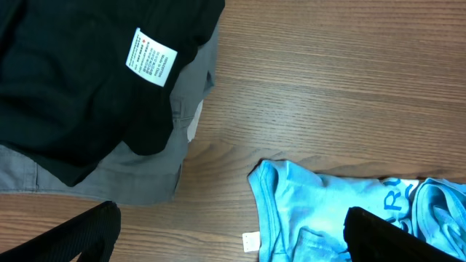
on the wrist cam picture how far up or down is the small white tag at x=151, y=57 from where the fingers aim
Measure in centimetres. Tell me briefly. 4.8 centimetres up relative to the gripper axis.
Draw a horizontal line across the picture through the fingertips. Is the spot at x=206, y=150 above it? Yes.
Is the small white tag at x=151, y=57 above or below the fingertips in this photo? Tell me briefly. The small white tag at x=151, y=57 appears above the fingertips in the photo.
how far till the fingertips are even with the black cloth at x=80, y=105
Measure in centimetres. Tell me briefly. 8.9 centimetres more.
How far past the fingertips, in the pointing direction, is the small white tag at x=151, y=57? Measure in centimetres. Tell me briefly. It's 8.6 centimetres.
